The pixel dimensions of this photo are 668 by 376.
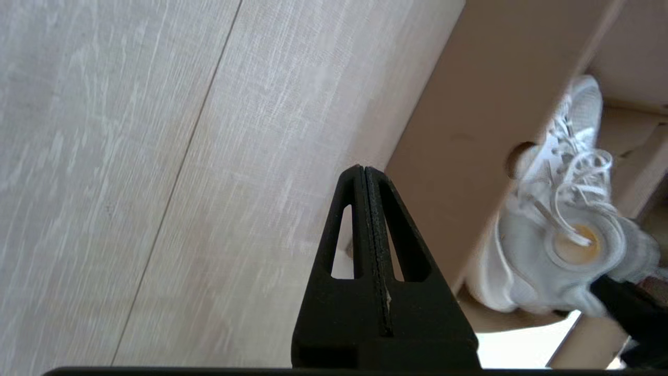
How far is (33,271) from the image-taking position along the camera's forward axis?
21.9 cm

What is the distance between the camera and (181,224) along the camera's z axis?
0.26 m

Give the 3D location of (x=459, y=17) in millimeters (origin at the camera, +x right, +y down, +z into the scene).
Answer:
(115, -159, 305)

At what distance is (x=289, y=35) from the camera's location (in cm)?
24.0

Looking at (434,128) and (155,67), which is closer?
(155,67)

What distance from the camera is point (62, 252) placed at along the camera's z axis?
0.732 feet

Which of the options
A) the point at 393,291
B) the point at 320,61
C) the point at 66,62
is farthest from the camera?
the point at 320,61

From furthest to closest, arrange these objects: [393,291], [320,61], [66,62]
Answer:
1. [320,61]
2. [66,62]
3. [393,291]

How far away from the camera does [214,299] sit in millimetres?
301

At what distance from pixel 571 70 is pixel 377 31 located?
0.14m

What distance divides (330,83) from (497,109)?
5.14 inches

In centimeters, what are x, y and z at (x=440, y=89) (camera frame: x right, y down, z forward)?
(9.7, -9.3, 30.4)

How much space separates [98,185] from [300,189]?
0.15 metres

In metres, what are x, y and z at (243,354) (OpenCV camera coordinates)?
(-0.090, 0.164, 0.346)

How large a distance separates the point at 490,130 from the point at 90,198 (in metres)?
0.28

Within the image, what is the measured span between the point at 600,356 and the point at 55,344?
3.751 ft

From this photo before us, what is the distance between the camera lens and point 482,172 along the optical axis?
25.8 cm

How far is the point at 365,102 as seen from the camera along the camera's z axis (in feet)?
0.97

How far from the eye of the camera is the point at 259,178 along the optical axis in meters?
0.28

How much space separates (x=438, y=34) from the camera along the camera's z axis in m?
0.30

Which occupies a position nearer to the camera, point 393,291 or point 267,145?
point 393,291

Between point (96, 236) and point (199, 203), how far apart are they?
2.71 inches

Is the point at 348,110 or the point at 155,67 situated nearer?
the point at 155,67
